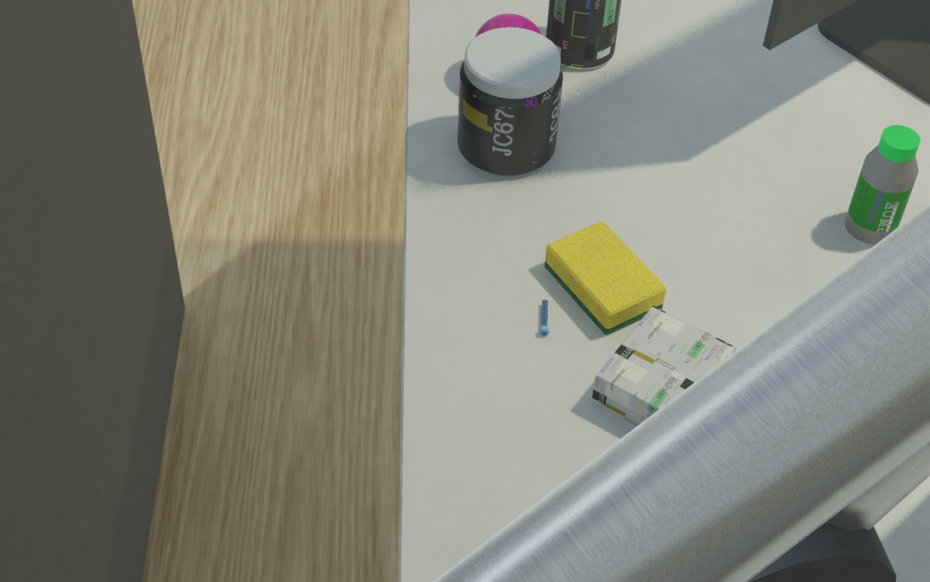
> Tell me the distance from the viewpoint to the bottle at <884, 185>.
Around 112.2 cm
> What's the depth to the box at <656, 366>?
Around 103.1 cm
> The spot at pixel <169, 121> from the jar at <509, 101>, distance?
Around 128.4 cm
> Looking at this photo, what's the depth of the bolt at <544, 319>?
Around 109.3 cm
